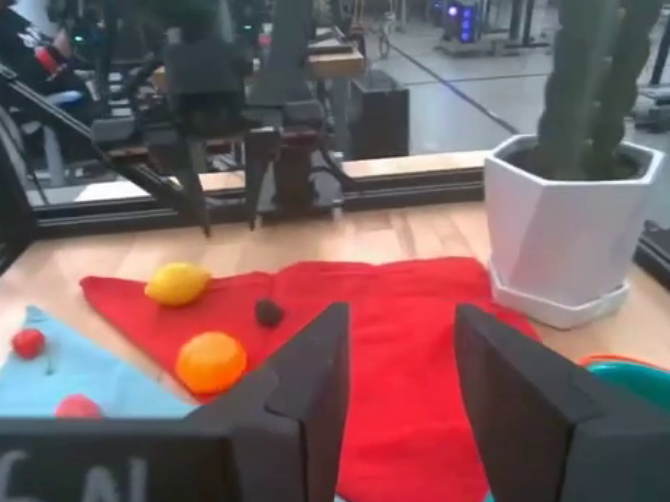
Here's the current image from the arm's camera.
Seen in this image, does the gripper lie left or right of the red strawberry @ [86, 405]?

right

If the gripper wants to line up with the lemon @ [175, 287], which way should it move laterally?

left

For reaching the lemon, does the red strawberry @ [86, 405] go up or down in the picture?

up

